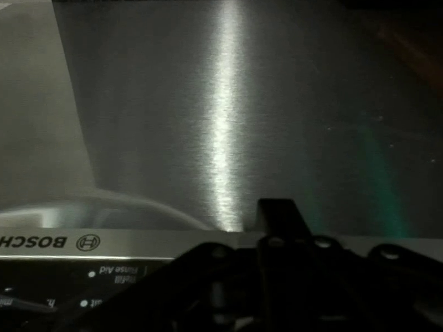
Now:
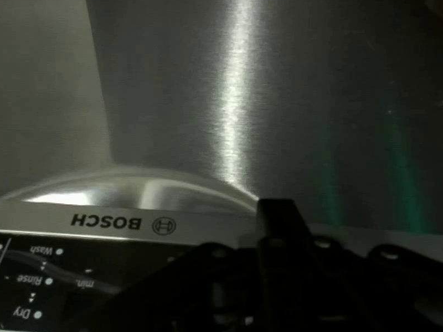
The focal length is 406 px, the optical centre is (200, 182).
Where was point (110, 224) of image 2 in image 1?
[35, 244]
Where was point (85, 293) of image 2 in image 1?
[3, 311]
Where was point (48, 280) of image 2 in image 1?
out of view
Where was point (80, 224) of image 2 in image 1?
[6, 245]
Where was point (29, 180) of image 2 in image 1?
out of view
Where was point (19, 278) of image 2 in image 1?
out of view
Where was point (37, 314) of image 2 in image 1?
out of view
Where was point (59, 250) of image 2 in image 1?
out of view
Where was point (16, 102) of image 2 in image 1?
out of view
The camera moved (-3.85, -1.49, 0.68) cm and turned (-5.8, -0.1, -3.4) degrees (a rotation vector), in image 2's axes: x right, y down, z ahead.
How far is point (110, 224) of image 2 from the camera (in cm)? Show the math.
Same point in image 1: (35, 244)
Lens distortion: small
With the camera's turn undone = (35, 244) rotated by (5.8, 0.1, 3.4) degrees = (35, 193)
Shift in x = 35 − 110 = -75 px
Pixels from centre = 35 − 200 = -165 px
Depth = (focal length × move right − pixels from centre × move ahead) / shift = (406 × (-3.85) − (-165) × 0.68) / (-75) = (-1563.1 − (-112.2)) / (-75) = -1450.9 / (-75) = 19.3 cm
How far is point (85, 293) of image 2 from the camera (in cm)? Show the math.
Same point in image 1: (3, 311)
Lens distortion: small
With the camera's turn undone = (3, 311) rotated by (5.8, 0.1, 3.4) degrees = (3, 256)
Shift in x = 3 − 85 = -82 px
Pixels from centre = 3 − 200 = -197 px
Depth = (focal length × move right − pixels from centre × move ahead) / shift = (406 × (-3.85) − (-197) × 0.68) / (-82) = (-1563.1 − (-133.96)) / (-82) = -1429.14 / (-82) = 17.4 cm
